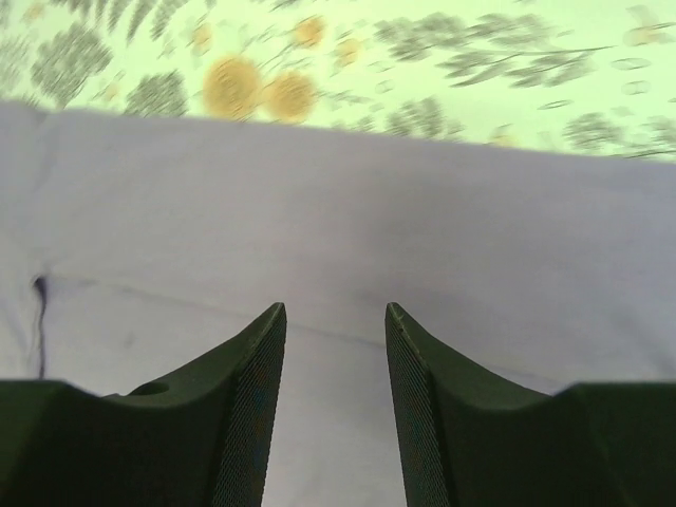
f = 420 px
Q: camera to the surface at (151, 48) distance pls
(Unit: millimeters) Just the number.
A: 272
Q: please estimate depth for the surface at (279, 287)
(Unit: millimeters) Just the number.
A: 247
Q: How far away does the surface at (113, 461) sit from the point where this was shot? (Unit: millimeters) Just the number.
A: 43
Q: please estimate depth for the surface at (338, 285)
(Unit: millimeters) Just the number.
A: 235
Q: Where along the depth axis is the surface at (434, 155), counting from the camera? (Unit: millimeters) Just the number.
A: 216
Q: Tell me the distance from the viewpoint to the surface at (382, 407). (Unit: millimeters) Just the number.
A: 229
